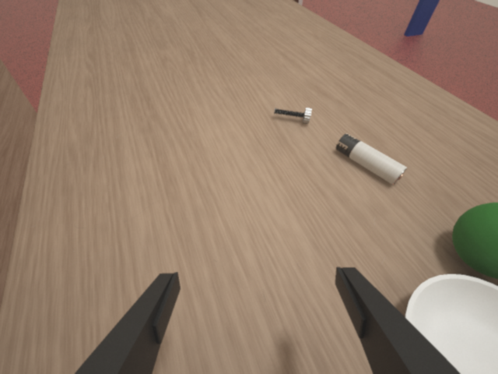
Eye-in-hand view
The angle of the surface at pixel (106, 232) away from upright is 90 deg.
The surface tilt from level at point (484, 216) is 50 deg.
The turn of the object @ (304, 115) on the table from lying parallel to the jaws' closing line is 13 deg.
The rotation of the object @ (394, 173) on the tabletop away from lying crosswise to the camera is 48 deg.
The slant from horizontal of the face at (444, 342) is 0 deg.
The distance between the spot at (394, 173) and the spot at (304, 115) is 123 mm.
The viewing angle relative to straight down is 41 deg.
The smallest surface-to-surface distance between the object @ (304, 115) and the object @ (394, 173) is 49 mm.
